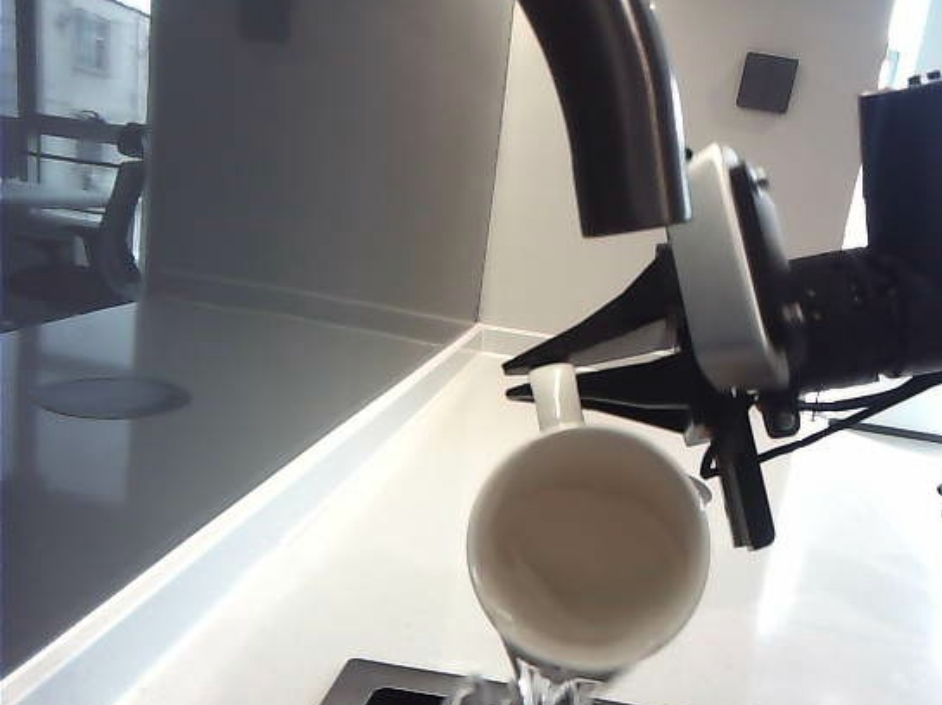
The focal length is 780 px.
Ignore everything else; how wide is the mug?
Answer: 8.7 centimetres or so.
Could you estimate how far the mug is from the camera?
Answer: About 29.3 centimetres from the camera.
